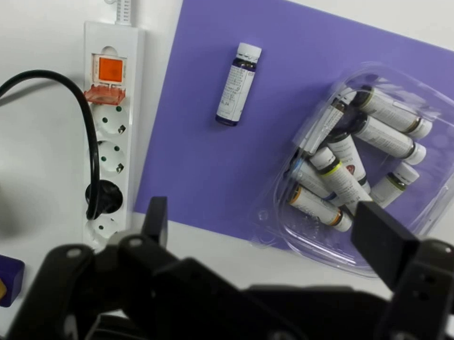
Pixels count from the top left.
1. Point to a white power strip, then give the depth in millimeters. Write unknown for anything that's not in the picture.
112,127, 348 mm
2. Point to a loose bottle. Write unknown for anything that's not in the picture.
237,87
